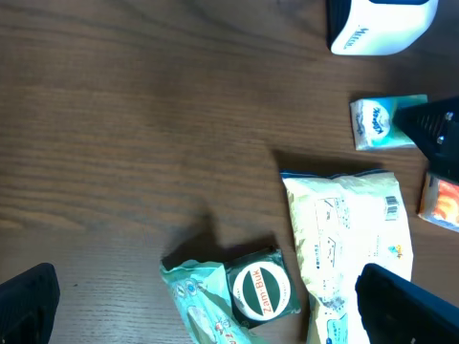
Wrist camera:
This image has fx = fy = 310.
Scanning the image from right to left, would you reach the packet located at [348, 213] after or before the gripper? Before
To extend this photo's scene beyond the barcode located at [390, 200], continuing away from the gripper, should I add canvas on the left or right edge? Right
